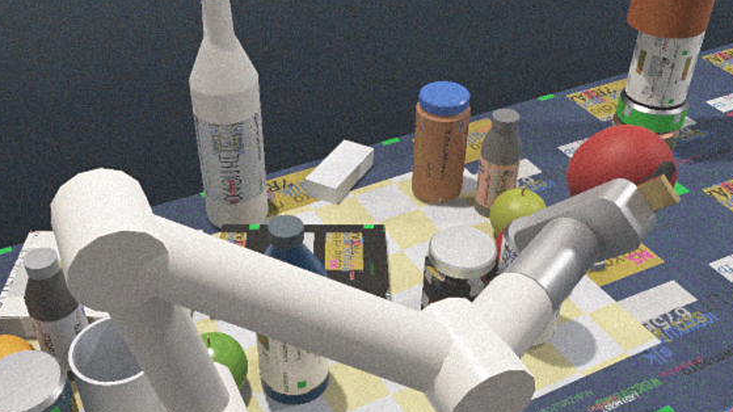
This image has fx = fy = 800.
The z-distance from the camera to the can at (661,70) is 1022 millimeters.
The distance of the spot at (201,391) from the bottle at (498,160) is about 521 millimeters.
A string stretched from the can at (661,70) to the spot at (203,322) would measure 635 millimeters.
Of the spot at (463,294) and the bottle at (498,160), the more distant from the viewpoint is the bottle at (498,160).
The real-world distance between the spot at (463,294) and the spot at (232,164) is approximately 303 millimeters.
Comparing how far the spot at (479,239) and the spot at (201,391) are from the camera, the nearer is the spot at (201,391).
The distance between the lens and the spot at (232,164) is 901 millimeters.
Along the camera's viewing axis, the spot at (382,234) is 923 millimeters out.
